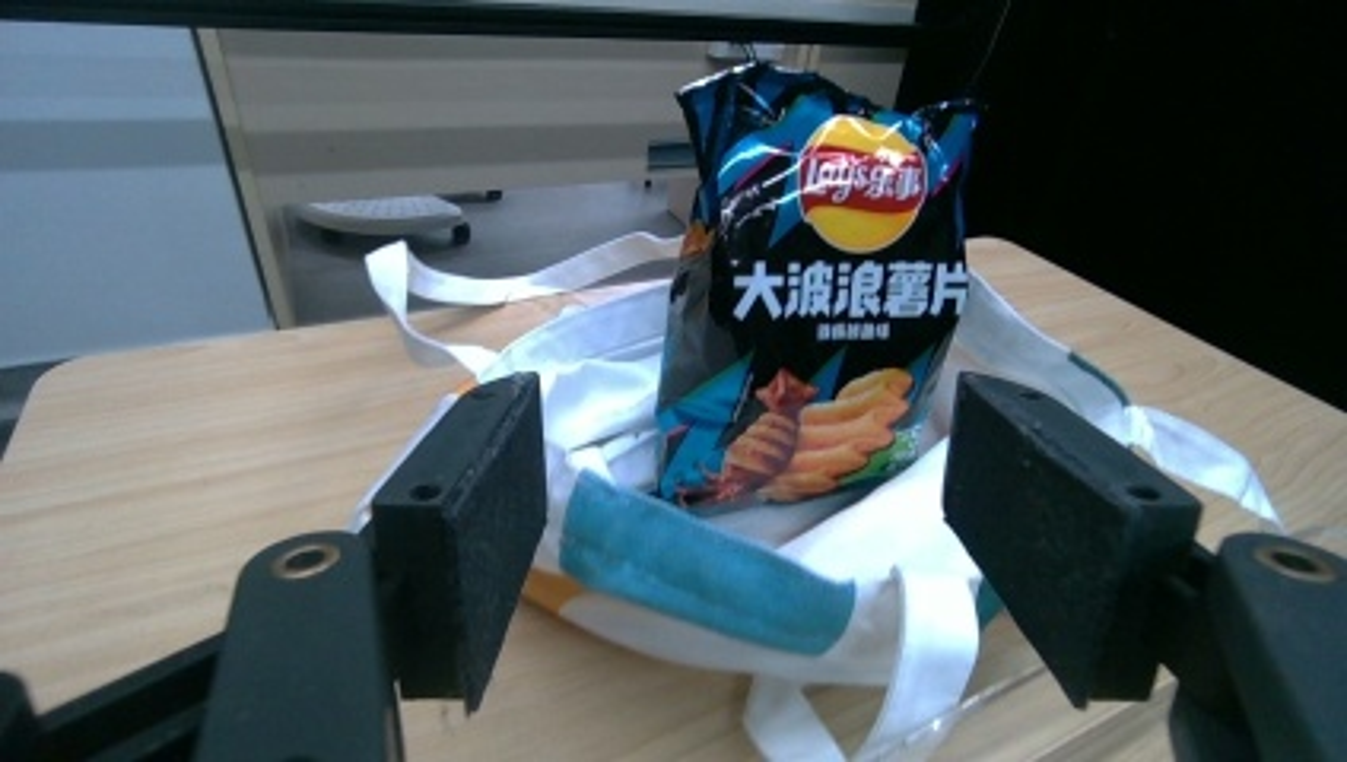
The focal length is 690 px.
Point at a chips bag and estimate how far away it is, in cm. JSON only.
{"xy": [821, 280], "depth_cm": 28.4}
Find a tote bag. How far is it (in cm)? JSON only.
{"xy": [814, 595], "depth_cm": 20.4}
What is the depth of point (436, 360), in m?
0.304
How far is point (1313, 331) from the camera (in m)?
1.144
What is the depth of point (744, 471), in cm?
30.1
